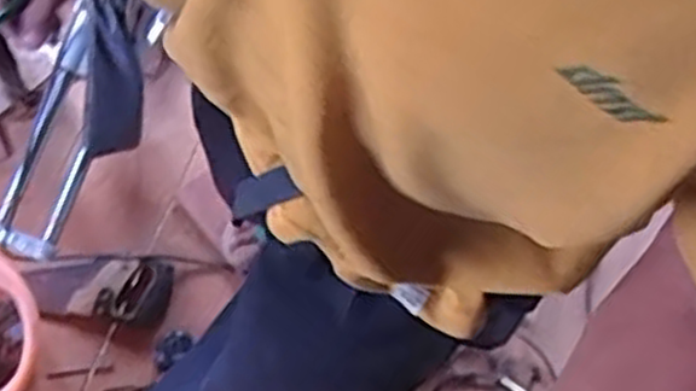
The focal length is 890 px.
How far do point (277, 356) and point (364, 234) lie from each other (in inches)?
9.99

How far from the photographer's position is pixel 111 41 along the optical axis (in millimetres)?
1188

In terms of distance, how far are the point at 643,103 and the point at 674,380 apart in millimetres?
225

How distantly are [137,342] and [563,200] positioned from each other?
44.47 inches

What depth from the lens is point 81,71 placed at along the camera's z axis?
1.255 metres

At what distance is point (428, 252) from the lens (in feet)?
1.669

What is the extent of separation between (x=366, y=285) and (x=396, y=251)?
9.4 centimetres

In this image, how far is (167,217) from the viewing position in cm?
141.2

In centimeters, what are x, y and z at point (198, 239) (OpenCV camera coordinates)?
(-23.9, 7.1, 140.9)

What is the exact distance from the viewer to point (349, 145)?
393 mm

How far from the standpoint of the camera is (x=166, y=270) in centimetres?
139.3

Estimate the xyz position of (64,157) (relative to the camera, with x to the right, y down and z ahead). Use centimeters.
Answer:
(-46.1, -6.1, 140.0)

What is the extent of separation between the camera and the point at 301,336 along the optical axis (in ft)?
2.159

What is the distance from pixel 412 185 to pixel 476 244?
0.116 meters

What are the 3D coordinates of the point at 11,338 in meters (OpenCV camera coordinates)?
(-0.523, 0.225, 1.339)

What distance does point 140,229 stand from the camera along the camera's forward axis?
140.1 cm

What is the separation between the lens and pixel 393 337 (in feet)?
2.074
